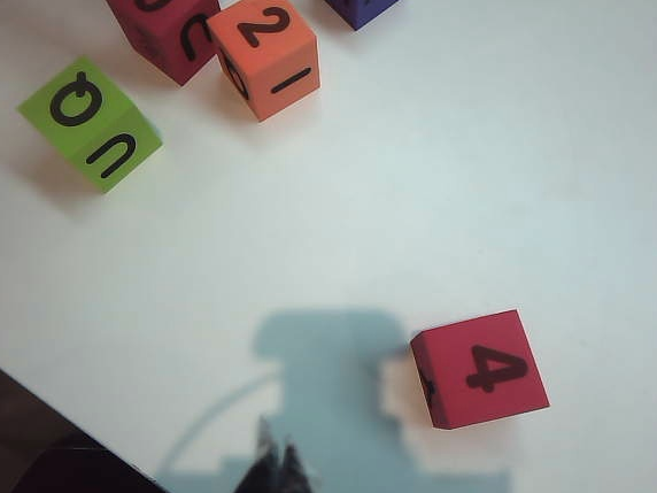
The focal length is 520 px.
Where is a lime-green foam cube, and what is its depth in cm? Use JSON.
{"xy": [90, 121], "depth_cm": 30.8}
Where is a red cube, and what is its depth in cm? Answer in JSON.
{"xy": [478, 374], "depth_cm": 26.2}
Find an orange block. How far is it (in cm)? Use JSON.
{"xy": [264, 40], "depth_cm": 31.9}
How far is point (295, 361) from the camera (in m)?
0.314
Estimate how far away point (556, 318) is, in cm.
31.8
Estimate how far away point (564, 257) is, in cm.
32.9
